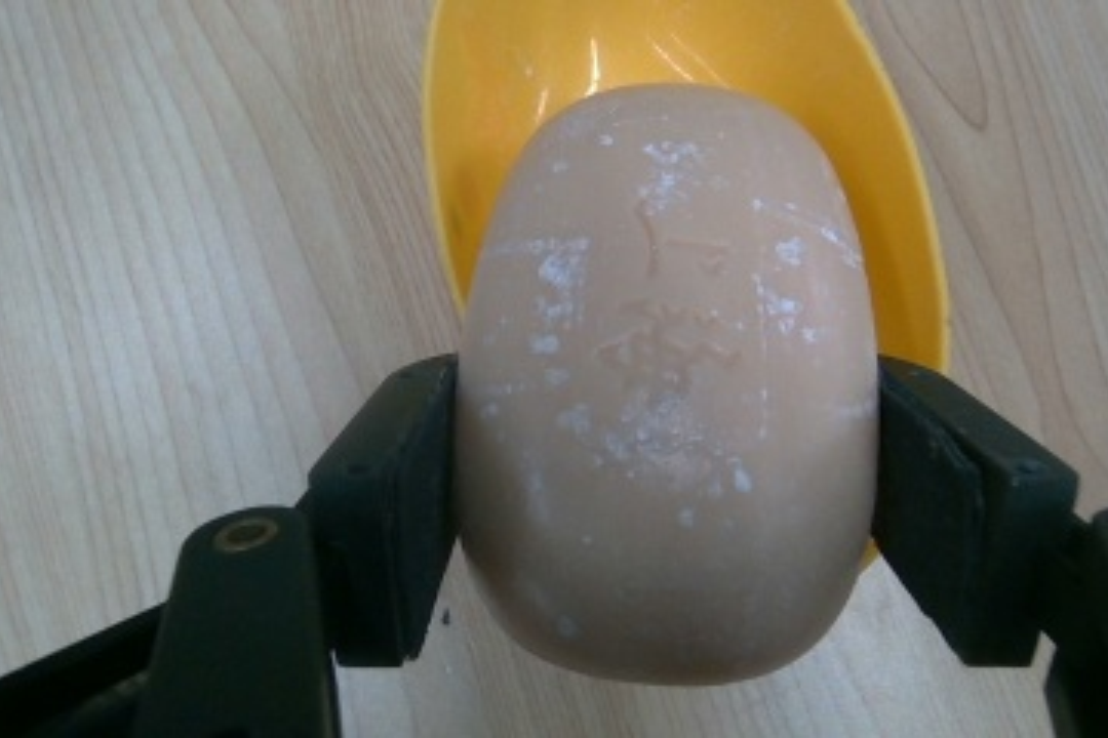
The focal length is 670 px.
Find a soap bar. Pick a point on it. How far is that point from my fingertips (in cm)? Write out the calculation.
Where the fingertips would meet: pixel (657, 419), depth: about 11.2 cm
Soap bar: pixel (666, 385), depth: about 7.3 cm
Ahead = object depth - fingertip depth = 7.3 - 11.2 = -3.9 cm
Right of the fingertips: about -0.2 cm
Down from the fingertips: about -0.7 cm
Distance = sqrt(ahead^2 + right^2 + down^2) = sqrt((-3.9)^2 + (-0.2)^2 + (-0.7)^2) = 4.0 cm
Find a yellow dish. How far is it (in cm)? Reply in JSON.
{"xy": [527, 53], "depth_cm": 11.9}
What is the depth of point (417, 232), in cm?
16.4
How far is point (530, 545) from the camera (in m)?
0.076
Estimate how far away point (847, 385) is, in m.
0.077
